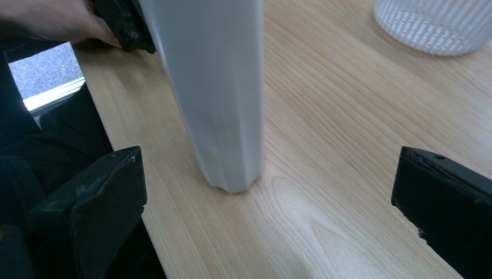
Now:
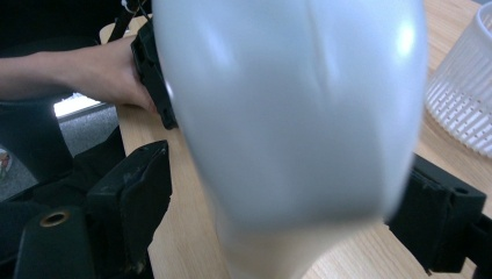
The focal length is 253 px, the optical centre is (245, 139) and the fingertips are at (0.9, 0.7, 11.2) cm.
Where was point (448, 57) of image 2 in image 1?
out of view
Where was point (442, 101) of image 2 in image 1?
[390, 15]
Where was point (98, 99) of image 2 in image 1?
[52, 35]
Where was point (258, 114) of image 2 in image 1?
out of view
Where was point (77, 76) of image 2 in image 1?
[23, 8]
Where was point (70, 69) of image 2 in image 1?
[14, 2]
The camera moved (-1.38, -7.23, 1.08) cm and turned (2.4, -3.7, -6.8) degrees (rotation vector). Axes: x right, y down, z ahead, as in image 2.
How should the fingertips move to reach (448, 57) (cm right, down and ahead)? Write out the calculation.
In image 1: out of view, so can't triangulate
Depth ≈ 25.4 cm
Right of the camera ≈ 20.6 cm
Down from the camera ≈ -8.3 cm
From the fingertips = (right, down, depth) − fingertips = (20.6, -8.3, 25.4) − (0.9, 0.7, 11.2) = (19.7, -9.0, 14.2) cm
Between the fingers? no
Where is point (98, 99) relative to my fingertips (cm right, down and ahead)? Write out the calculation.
In image 1: (52, 35)
Lens distortion: small
Without the rotation = (52, 35) rotated by (-2.4, 3.7, 6.8) degrees = (92, 32)
Disparity in y = 32 − 99 = -67 px
Pixels from centre = 32 − 139 = -107 px
Depth = (focal length × move down − pixels from centre × move ahead) ÷ disparity = (253 × (-7.23) − (-107) × 1.08) ÷ (-67) = (-1829.19 − (-115.56)) ÷ (-67) = -1713.63 ÷ (-67) = 25.6 cm
Right of the camera ≈ -15.1 cm
Down from the camera ≈ -4.0 cm
From the fingertips = (right, down, depth) − fingertips = (-15.1, -4.0, 25.6) − (0.9, 0.7, 11.2) = (-16.0, -4.7, 14.4) cm
Between the fingers? no
